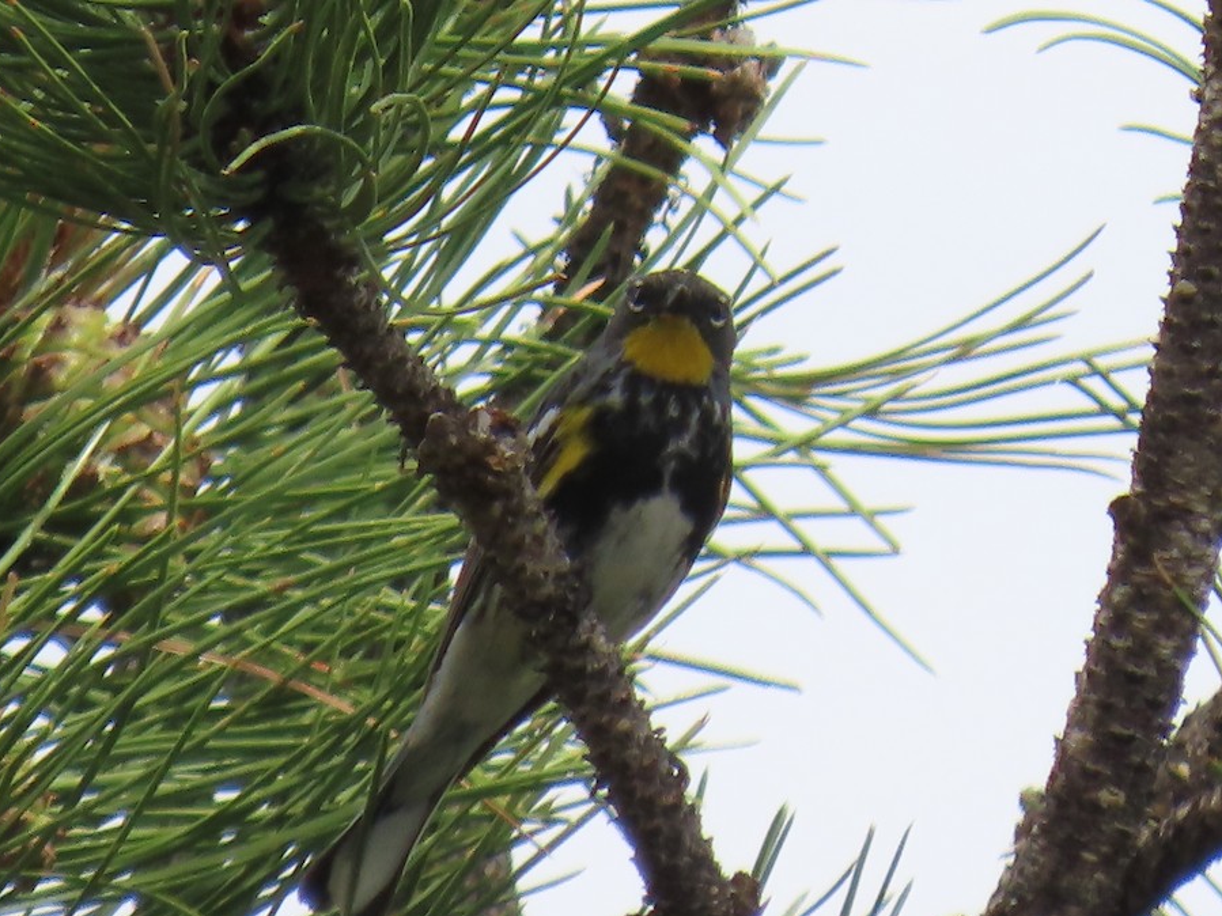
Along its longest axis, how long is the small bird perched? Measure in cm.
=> around 12.5 centimetres
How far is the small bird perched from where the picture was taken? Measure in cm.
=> around 53.9 centimetres
